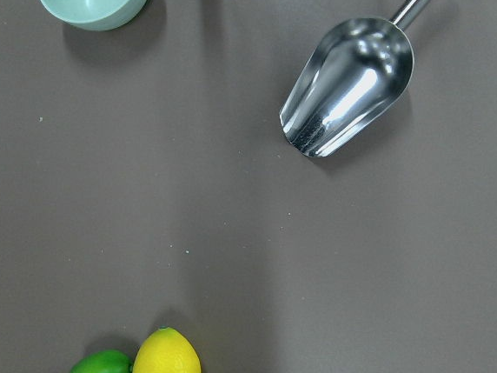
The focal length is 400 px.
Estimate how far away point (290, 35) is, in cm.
45.5
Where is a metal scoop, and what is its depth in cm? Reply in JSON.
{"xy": [358, 69], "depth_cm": 41.3}
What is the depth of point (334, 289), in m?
0.412
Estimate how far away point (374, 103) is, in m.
0.405
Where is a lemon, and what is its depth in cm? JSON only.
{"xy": [167, 367], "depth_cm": 37.3}
